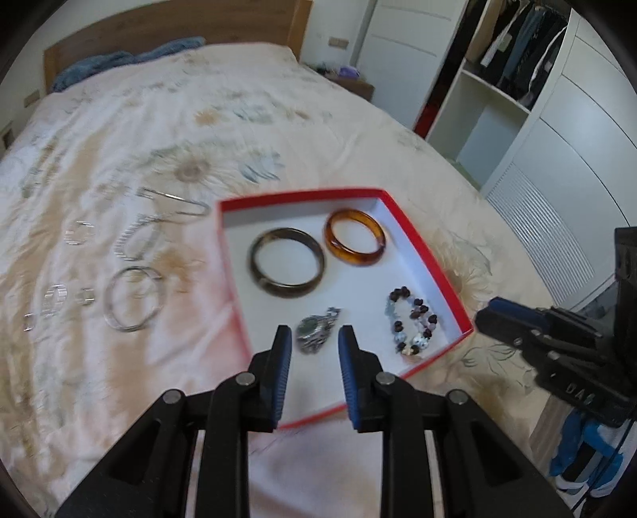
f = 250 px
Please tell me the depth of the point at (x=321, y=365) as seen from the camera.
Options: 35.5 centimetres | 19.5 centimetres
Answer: 19.5 centimetres
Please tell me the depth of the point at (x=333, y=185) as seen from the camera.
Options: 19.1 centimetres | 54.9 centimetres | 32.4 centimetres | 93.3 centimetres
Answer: 32.4 centimetres
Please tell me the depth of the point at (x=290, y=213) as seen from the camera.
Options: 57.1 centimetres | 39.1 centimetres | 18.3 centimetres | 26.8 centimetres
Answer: 26.8 centimetres
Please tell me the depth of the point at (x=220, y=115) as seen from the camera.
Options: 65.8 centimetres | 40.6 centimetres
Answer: 40.6 centimetres
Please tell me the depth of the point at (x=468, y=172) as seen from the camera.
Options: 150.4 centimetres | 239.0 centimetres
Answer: 150.4 centimetres
